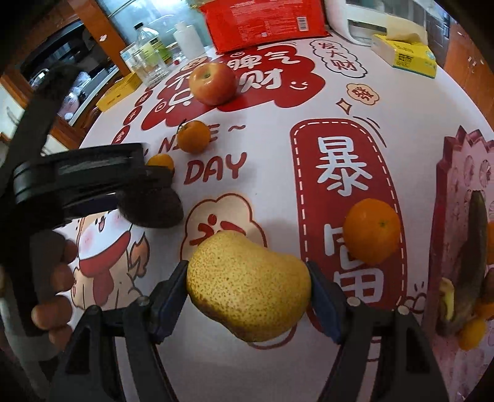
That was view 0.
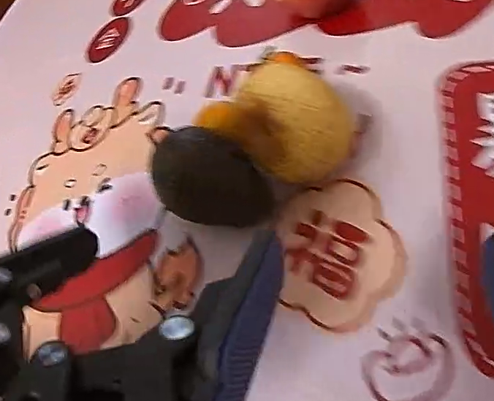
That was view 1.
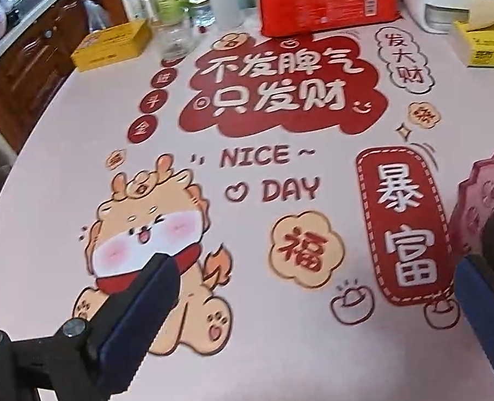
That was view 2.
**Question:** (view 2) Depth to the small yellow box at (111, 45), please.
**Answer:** 64.4cm.

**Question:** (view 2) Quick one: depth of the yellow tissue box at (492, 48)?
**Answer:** 41.4cm.

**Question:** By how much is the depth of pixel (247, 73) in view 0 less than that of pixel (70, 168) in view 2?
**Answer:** 24.4cm.

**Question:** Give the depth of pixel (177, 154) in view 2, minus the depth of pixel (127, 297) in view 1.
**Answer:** 18.1cm.

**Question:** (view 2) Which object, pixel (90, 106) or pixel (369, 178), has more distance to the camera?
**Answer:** Pixel (90, 106).

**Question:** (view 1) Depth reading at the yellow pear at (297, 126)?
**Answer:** 22.4cm.

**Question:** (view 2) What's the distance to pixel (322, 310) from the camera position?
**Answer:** 31.3cm.

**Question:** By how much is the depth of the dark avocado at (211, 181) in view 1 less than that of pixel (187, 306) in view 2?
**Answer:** 9.4cm.

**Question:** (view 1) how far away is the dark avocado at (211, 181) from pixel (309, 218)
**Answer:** 6.2cm.

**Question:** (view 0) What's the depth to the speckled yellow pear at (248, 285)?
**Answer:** 8.2cm.

